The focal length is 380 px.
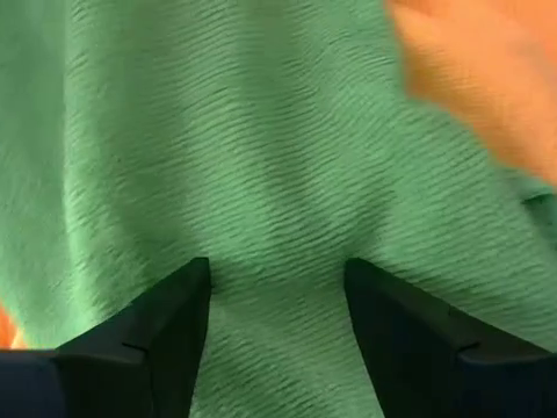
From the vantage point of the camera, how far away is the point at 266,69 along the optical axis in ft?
0.366

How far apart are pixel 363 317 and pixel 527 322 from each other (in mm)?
41

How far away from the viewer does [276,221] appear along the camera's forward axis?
0.331 ft

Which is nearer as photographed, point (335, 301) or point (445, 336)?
point (445, 336)

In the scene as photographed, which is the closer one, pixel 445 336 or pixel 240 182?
pixel 445 336

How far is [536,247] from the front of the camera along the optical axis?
0.097m

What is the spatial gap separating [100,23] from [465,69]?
0.359 feet

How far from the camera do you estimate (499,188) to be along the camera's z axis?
0.098 meters

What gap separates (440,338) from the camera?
2.58 inches

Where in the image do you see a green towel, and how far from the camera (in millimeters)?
(223, 174), 105 millimeters

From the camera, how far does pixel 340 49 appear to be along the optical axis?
4.54 inches

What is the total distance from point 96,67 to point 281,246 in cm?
7.4

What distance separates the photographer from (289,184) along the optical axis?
10.5 centimetres

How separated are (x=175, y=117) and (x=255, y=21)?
3.8 cm

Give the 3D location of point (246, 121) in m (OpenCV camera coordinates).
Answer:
(-0.009, -0.025, 0.106)

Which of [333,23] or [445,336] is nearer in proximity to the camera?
[445,336]

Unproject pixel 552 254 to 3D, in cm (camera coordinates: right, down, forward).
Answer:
(6.8, 1.1, 9.8)

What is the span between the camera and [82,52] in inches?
4.13
